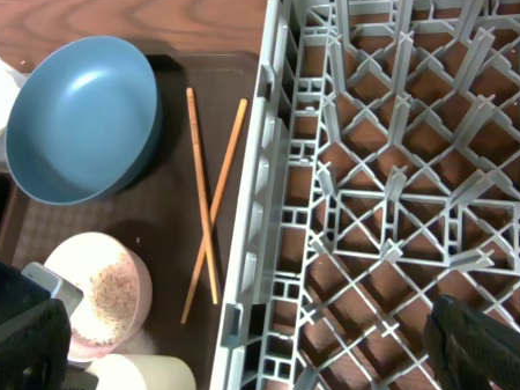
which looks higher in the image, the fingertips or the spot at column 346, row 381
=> the fingertips
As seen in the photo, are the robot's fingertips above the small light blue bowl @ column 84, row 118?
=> no
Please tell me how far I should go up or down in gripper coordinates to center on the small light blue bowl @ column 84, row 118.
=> 0.039 m down
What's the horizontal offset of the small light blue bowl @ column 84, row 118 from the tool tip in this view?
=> 0.199 m left
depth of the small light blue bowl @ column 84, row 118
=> ~0.469 m
